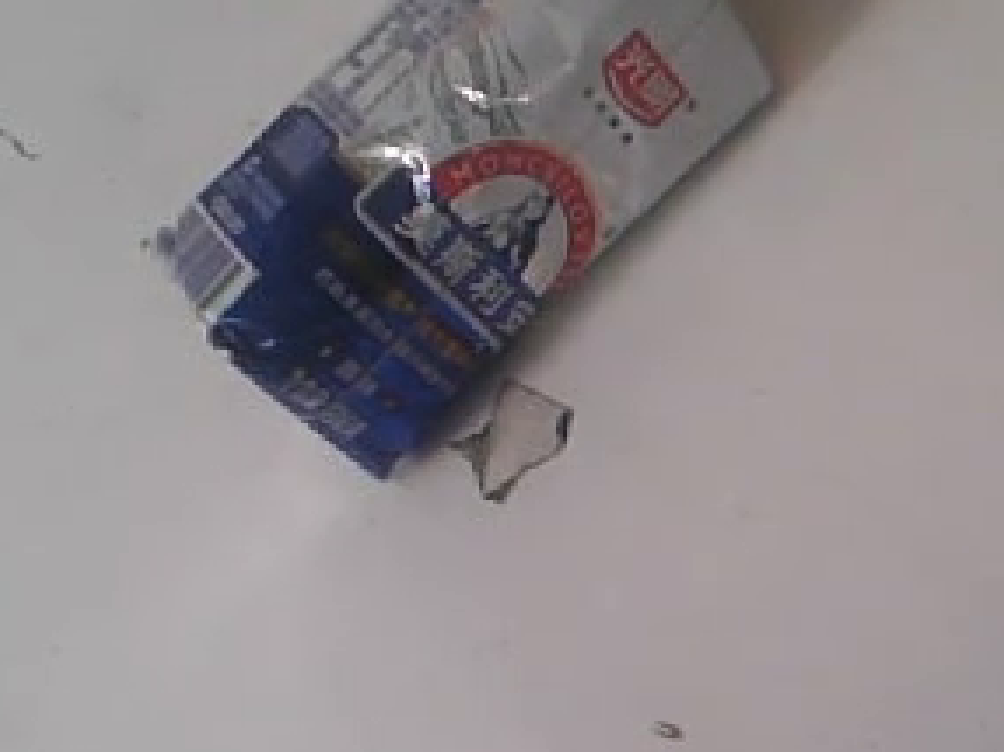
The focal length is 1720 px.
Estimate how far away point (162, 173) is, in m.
0.382
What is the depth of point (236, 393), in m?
0.333
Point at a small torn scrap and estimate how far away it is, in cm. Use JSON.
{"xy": [529, 431], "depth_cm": 28.7}
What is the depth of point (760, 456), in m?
0.258
